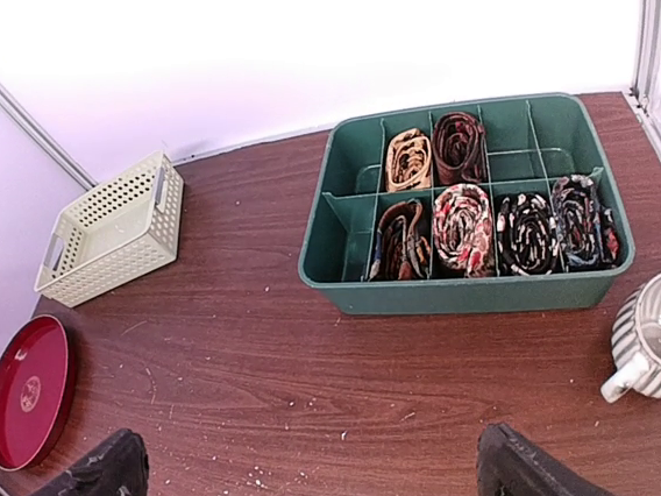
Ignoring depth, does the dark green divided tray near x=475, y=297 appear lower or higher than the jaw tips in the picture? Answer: Higher.
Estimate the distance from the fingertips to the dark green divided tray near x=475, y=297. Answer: 27.7 cm.
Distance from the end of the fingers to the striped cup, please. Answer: 27.8 cm.
